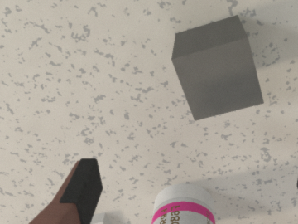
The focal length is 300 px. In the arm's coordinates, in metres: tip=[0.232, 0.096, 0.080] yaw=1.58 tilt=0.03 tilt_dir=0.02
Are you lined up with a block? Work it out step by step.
Block: pixel (216, 68)
Spot straight below the gripper: (197, 89)
Offset right in the image: about 0.011 m
Offset up in the image: about 0.039 m
Image right, in the arm's axes = (cos(yaw), sin(yaw)) = (cos(1.58), sin(1.58)) = (-0.009, 1.000)
Image up, in the arm's axes = (-sin(yaw), cos(yaw)) = (-1.000, -0.009)
Move = offset right * image right + offset up * image up = 0.011 * (-0.009, 1.000) + 0.039 * (-1.000, -0.009) = (-0.039, 0.011) m
Goal = tip + move = (0.232, 0.096) + (-0.039, 0.011) = (0.193, 0.107) m
Distance to move = sqrt((-0.039)^2 + 0.011^2) = 0.041 m
Lined up (within 0.02 m)? 0.041 >= 0.02, so no
